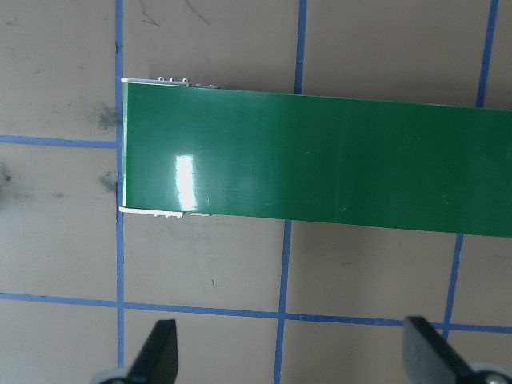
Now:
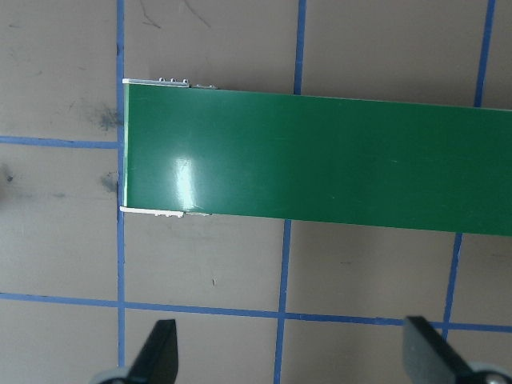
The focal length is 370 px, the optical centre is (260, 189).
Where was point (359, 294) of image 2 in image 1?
[359, 294]
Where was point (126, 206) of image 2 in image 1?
[125, 206]
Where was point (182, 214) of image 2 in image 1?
[181, 214]
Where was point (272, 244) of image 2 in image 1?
[272, 244]
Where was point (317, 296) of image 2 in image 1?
[317, 297]
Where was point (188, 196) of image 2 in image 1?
[187, 196]
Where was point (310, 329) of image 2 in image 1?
[310, 329]
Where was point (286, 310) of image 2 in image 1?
[286, 311]
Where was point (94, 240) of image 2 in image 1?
[93, 240]
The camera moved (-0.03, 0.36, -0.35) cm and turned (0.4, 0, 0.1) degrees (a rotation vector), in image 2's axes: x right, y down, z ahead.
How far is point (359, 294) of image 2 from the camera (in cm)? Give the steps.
In image 1: (359, 294)
Lens distortion: small
Corrected for the turn = (359, 294) rotated by (-0.4, 0, -0.1) degrees = (359, 297)
Parallax in y = 297 - 294 = 3 px, too small to triangulate
Depth by eye ~ 53.9 cm
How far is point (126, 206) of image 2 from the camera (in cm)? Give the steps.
In image 1: (125, 206)
Lens distortion: small
Corrected for the turn = (125, 206) rotated by (-0.4, 0, -0.1) degrees = (125, 209)
Parallax in y = 209 - 206 = 3 px, too small to triangulate
Depth by eye ~ 45.8 cm
